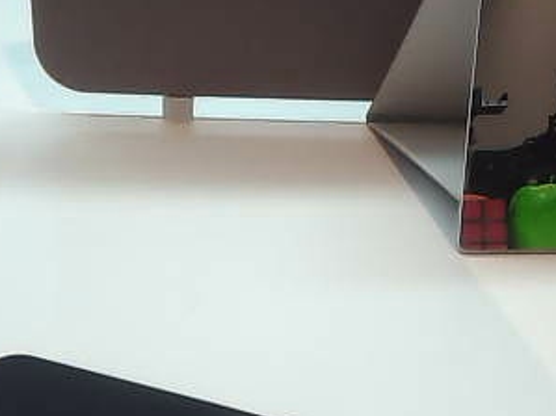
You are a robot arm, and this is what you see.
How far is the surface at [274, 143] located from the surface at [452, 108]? Roughly 136 mm
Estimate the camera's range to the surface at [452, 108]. Roughly 637 mm
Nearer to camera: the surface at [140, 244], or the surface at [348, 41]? The surface at [140, 244]
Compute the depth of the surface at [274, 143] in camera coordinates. Roughly 624 mm
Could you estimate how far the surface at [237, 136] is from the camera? Roughly 629 mm
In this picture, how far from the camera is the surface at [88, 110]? Roughly 651 mm
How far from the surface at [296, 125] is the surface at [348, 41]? Roughly 75 mm
